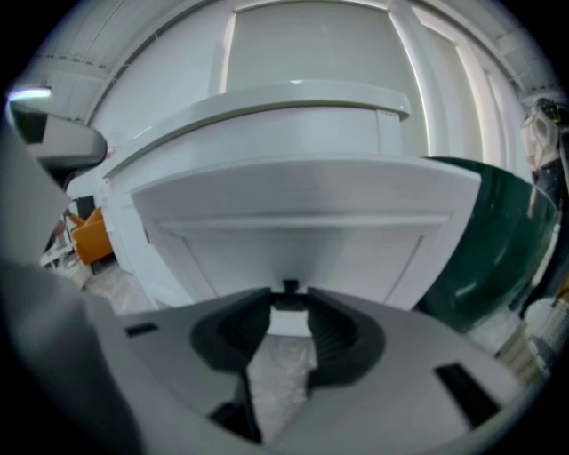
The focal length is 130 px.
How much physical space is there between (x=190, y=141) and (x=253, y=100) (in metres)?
0.159

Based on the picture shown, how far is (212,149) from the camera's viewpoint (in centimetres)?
22.6

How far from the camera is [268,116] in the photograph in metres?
0.197

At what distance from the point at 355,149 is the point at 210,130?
0.276 m

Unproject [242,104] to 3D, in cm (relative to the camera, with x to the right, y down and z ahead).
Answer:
(-7.7, -20.9, 18.2)

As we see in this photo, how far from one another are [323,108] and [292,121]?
0.057m

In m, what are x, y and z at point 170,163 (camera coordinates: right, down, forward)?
(-0.276, -0.144, 0.243)

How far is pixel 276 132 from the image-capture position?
0.205 m

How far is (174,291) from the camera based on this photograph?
1.266 ft

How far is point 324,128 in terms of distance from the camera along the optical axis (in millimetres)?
194

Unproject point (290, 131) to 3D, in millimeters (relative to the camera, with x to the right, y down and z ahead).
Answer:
(7, -157, 202)

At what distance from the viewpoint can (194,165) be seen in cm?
23.9

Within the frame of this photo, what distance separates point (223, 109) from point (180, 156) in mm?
144

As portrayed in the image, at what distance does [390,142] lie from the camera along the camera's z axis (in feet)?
0.596

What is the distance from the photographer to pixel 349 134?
0.625ft

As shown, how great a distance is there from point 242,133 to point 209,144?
0.074 meters

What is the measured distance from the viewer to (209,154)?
0.229 meters
